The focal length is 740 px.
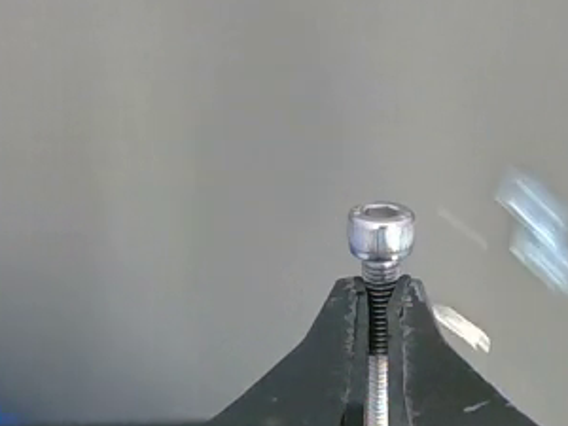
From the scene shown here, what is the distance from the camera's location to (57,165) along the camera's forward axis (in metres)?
0.36

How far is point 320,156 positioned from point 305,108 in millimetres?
25

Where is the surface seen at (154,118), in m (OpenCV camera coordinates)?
(-0.061, -0.046, 0.365)

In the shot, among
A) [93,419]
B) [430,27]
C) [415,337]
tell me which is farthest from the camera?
[430,27]

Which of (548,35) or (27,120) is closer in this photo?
(27,120)

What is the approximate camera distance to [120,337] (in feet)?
1.16

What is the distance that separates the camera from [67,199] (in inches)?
14.11

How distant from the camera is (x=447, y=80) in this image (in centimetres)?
37.8

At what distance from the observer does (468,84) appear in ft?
1.24

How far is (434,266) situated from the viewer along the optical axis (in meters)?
0.37

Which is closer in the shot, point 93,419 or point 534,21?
point 93,419

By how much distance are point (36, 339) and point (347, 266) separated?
0.15 meters

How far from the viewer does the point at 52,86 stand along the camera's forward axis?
363mm

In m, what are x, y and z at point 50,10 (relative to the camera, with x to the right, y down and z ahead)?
(-0.110, -0.097, 0.366)

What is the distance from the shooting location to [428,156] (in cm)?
37.4

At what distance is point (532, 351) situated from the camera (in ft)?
1.21

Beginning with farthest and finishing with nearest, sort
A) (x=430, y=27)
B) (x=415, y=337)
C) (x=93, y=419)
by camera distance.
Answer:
(x=430, y=27), (x=93, y=419), (x=415, y=337)

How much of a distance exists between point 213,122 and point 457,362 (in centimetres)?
28.4

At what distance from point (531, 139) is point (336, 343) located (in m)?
0.30

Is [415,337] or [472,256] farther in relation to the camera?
[472,256]

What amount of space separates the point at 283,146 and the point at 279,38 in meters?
0.06

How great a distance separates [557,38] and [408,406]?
0.35 metres

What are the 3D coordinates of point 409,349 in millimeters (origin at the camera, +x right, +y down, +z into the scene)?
(18, 19, 105)
